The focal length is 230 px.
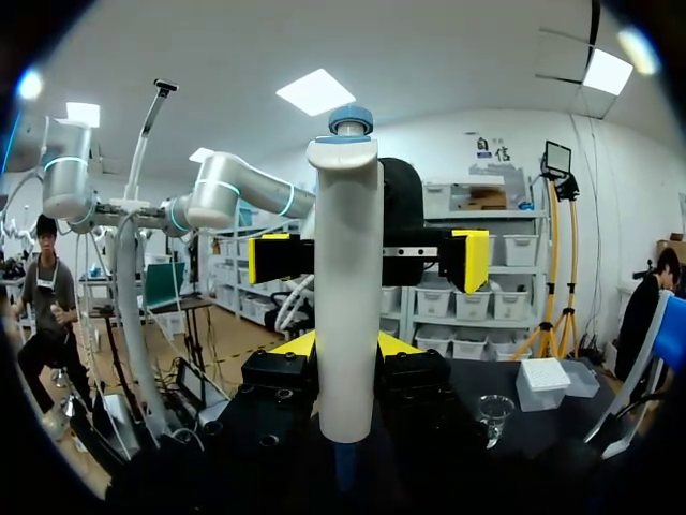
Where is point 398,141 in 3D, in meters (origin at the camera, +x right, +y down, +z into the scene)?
(0.585, -1.260, 2.349)

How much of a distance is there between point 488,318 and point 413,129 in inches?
82.64

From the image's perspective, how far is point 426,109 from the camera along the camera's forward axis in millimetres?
2062

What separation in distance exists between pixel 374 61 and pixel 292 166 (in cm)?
213.2

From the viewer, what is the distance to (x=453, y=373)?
478mm

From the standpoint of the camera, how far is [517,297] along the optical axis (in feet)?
4.207

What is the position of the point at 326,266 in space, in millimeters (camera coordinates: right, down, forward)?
(-7, 6, 78)

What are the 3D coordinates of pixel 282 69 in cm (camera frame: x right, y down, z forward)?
(-58.4, -163.1, 149.0)

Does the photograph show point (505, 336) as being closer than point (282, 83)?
Yes

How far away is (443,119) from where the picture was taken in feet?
6.753

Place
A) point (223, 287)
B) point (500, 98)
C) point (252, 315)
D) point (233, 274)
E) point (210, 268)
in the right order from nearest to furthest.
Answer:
point (500, 98) < point (252, 315) < point (233, 274) < point (223, 287) < point (210, 268)

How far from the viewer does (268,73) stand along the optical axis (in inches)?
60.00

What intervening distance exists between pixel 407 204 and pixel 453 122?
99.91 inches

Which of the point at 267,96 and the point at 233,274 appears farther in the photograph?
the point at 233,274

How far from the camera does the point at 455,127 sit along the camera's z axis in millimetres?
1998

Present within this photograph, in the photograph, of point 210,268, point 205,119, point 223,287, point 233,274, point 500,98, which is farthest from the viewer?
point 210,268

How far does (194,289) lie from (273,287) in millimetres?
3450

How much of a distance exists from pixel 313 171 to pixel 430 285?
2.163 metres

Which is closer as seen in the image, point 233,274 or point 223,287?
point 233,274

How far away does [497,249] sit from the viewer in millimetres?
1499

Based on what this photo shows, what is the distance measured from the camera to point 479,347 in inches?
58.87

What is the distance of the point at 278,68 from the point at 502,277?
9.035 ft

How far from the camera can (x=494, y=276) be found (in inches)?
67.39
